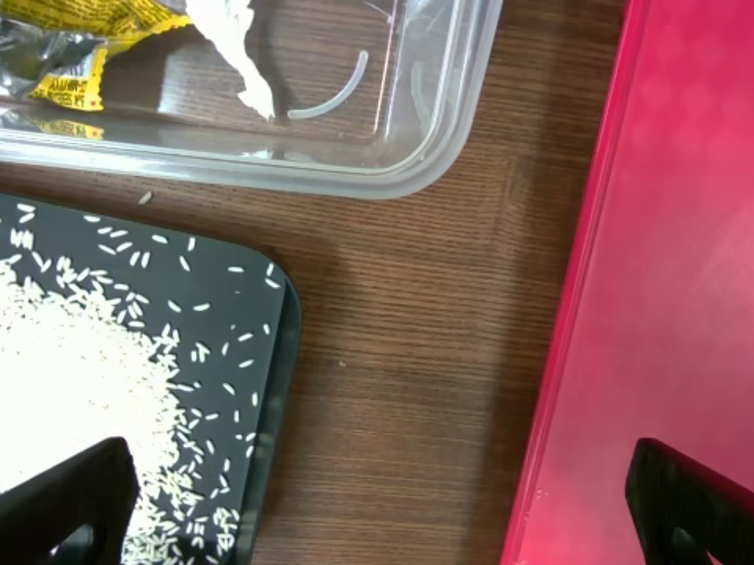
**Should you shift left or right to be lined up with the white tissue at (225, 29)?**
left

**Am I, at my fingertips, closer than 10 centimetres to the red tray at (718, 355)? Answer yes or no.**
no

**In a straight line, how far is the black tray at (253, 300) from the fingertips (cm)? A rough figure will do. Say it as you would aloud.**
thirteen centimetres

**fingertips to the white tissue at (225, 29), forward component along the gripper's pointing direction only (cm)? A rough figure will do. Say it as you would aloud.**
thirteen centimetres

